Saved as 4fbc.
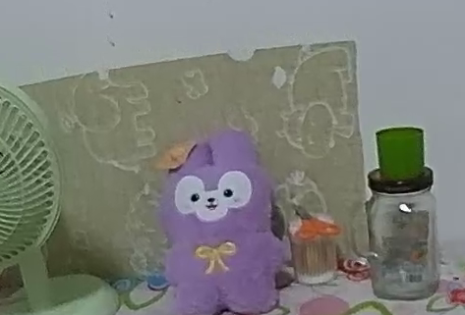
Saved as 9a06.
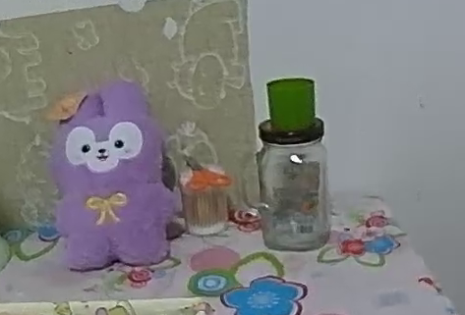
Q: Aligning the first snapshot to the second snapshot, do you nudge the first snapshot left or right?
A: left
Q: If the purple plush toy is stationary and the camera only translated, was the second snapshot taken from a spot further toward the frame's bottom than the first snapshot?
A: yes
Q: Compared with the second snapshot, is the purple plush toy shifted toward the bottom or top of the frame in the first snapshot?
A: bottom
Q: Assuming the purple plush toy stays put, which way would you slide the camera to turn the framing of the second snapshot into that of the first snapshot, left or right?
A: left
